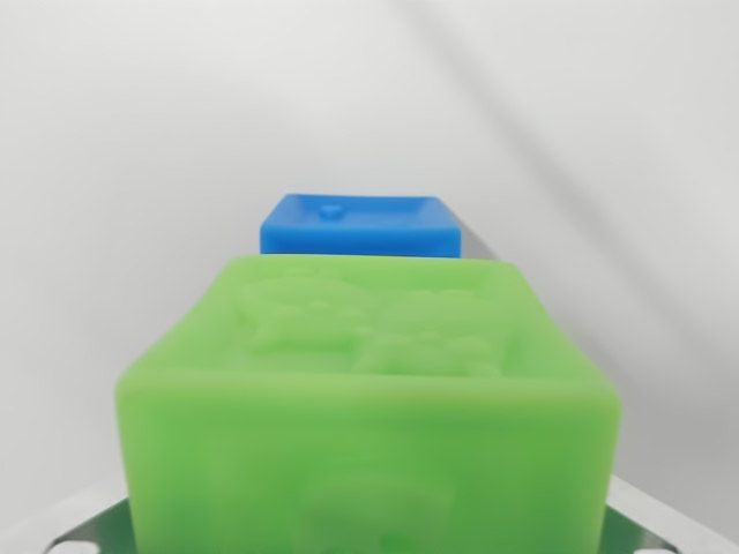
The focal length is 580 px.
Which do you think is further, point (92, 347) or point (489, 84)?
point (92, 347)

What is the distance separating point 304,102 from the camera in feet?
0.630

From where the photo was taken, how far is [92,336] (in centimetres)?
21.4

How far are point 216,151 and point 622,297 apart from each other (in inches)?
5.95

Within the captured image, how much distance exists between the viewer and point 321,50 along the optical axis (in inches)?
7.39

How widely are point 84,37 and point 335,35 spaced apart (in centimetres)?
7.9

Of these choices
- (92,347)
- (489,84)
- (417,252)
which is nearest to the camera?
(417,252)

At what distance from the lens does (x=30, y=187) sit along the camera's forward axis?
19.9cm

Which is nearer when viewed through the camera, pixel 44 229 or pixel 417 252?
pixel 417 252

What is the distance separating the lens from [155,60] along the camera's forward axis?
0.188 m

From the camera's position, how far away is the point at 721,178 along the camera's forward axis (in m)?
0.200

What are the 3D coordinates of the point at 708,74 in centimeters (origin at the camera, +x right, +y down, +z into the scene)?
(10.7, -6.6, 19.1)

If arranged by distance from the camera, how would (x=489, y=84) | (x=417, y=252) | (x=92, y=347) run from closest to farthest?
(x=417, y=252), (x=489, y=84), (x=92, y=347)

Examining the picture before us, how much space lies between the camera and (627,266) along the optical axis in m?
0.208

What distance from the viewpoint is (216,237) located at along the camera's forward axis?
0.204 m

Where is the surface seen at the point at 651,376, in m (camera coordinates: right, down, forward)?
(0.102, 0.037, 0.220)

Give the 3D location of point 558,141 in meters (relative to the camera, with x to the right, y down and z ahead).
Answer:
(0.060, -0.046, 0.196)

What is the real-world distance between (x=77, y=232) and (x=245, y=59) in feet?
0.273

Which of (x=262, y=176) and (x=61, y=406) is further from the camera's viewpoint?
(x=61, y=406)

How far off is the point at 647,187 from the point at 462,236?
0.064 metres

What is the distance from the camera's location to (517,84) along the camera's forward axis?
19.1 centimetres

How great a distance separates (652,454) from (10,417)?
9.68 inches
